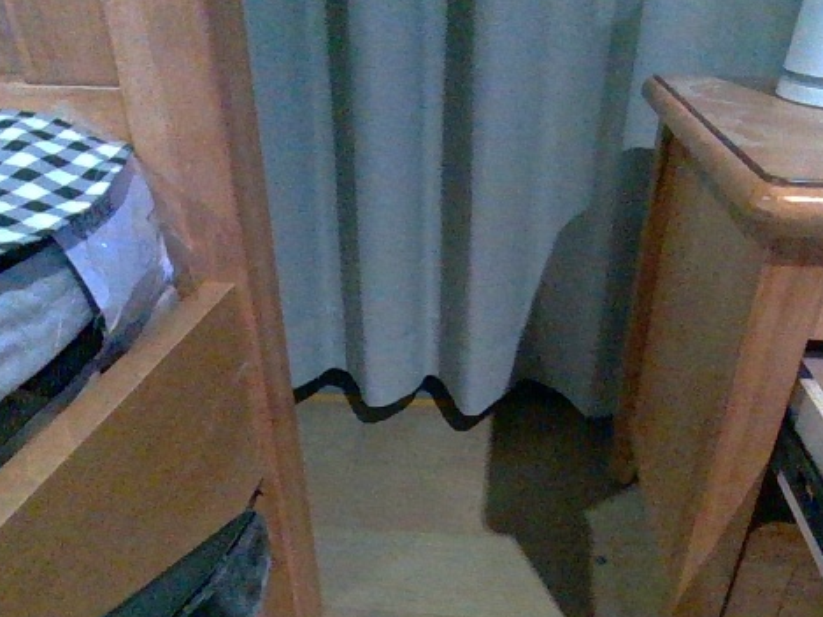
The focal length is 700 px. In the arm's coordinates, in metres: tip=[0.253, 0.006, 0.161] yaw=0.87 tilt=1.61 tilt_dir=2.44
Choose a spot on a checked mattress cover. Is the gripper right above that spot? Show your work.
Checked mattress cover: pixel (9, 183)
Going straight down, the gripper lands: below the picture
Offset right in the picture ≈ -0.248 m
Offset up in the picture ≈ 0.284 m
Picture right, in the arm's axes = (cos(yaw), sin(yaw)) = (cos(0.87), sin(0.87)) = (0.645, 0.764)
Picture up, in the arm's axes = (-sin(yaw), cos(yaw)) = (-0.764, 0.645)
Move = offset right * picture right + offset up * picture up = -0.248 * (0.645, 0.764) + 0.284 * (-0.764, 0.645) = (-0.377, -0.006) m
Goal = tip + move = (0.253, 0.006) + (-0.377, -0.006) = (-0.124, 0.000) m
Length of the move = sqrt((-0.377)^2 + (-0.006)^2) = 0.377 m
Lined up (within 0.02 m)? 0.377 >= 0.02, so no
